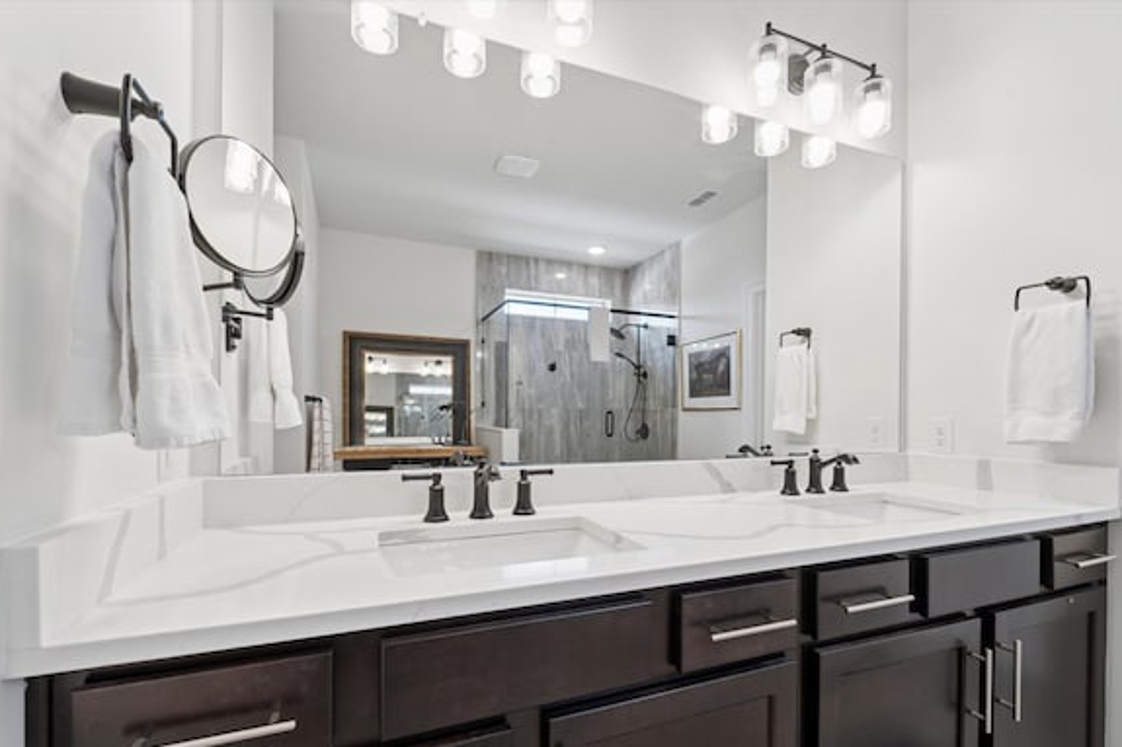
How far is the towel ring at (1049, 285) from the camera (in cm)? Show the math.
Endpoints: (1013, 295), (1092, 291)
Real size ≈ 22.7 cm
Size in pixels = sqrt((1092 - 1013)^2 + (295 - 291)^2) = 79 px
Focal length ≈ 520 px
Depth = focal length * real size / size in pixels = 520 * 22.7 / 79 = 149.4 cm
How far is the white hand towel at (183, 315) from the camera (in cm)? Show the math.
Endpoints: (146, 143), (176, 448)
Real size ≈ 38.6 cm
Size in pixels = sqrt((176 - 146)^2 + (448 - 143)^2) = 306 px
Depth = focal length * real size / size in pixels = 520 * 38.6 / 306 = 65.6 cm
